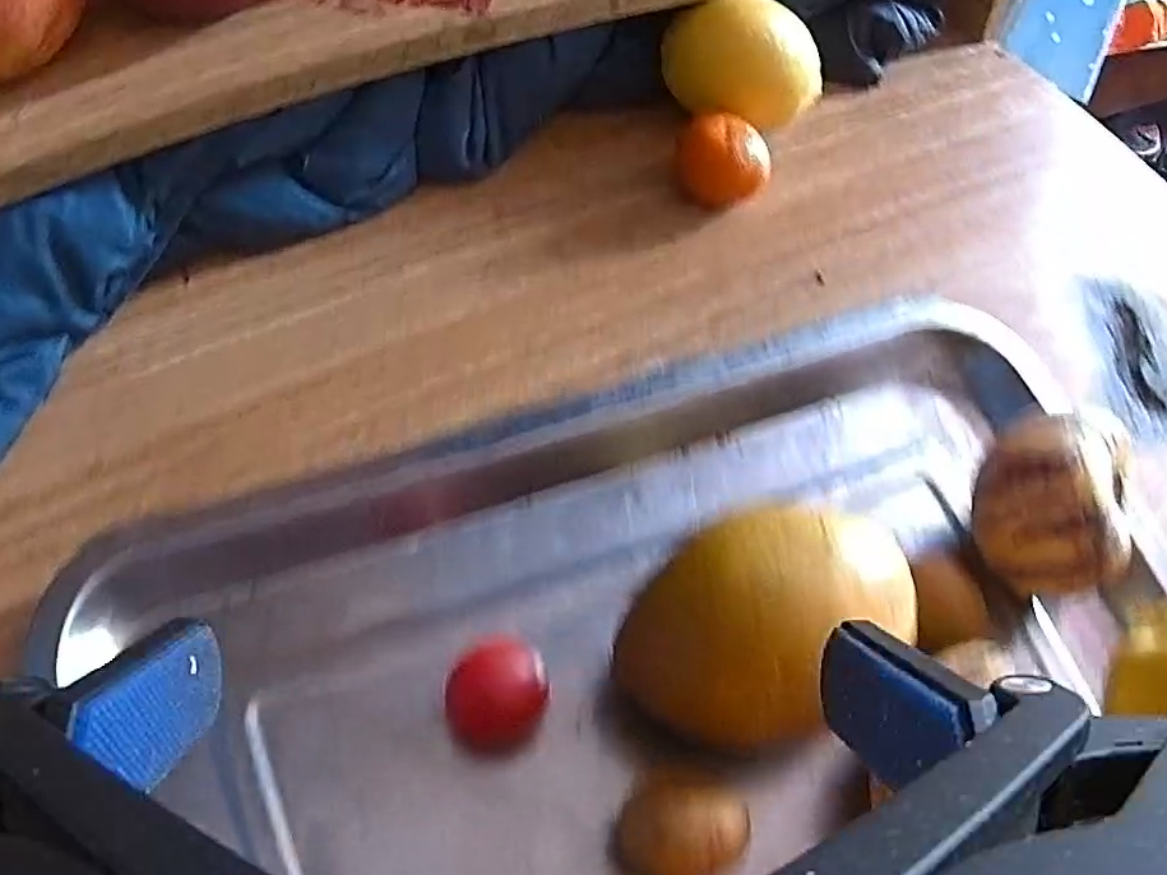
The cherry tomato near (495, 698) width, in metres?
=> Around 0.024 m, I'd say.
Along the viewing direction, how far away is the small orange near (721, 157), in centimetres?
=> About 31.3 cm from the camera.
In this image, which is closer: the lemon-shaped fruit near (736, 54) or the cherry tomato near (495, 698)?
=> The closer one is the cherry tomato.
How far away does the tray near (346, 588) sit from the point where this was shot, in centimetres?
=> Looks like 23.9 cm.
